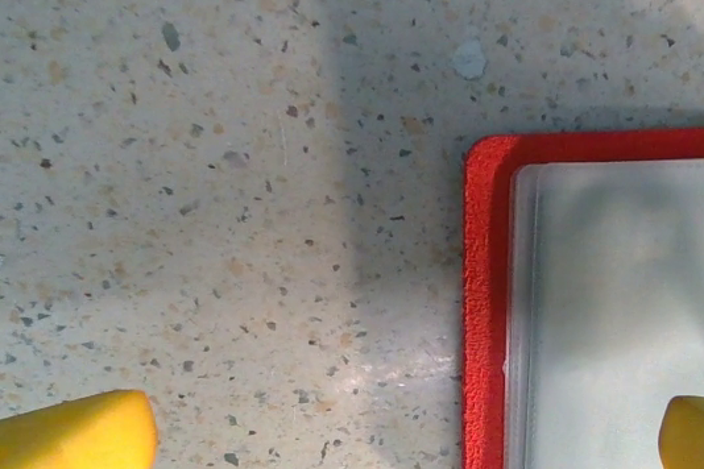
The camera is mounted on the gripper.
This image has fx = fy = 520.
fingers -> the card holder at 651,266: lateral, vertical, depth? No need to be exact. 5 centimetres right, 2 centimetres up, 3 centimetres forward
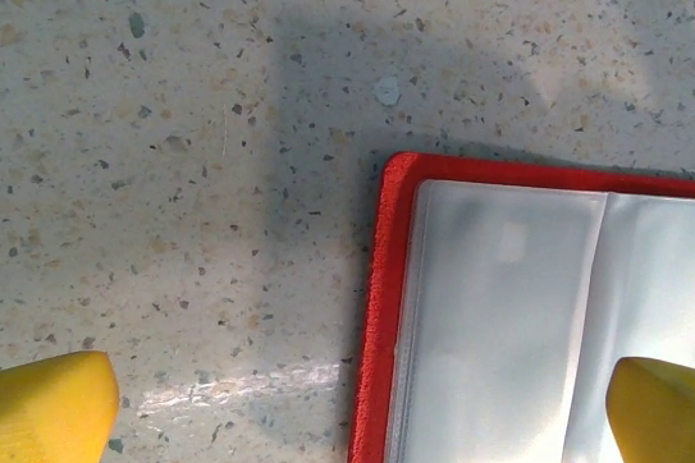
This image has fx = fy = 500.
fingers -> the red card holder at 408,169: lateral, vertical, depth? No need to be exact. 1 centimetre right, 2 centimetres up, 5 centimetres forward
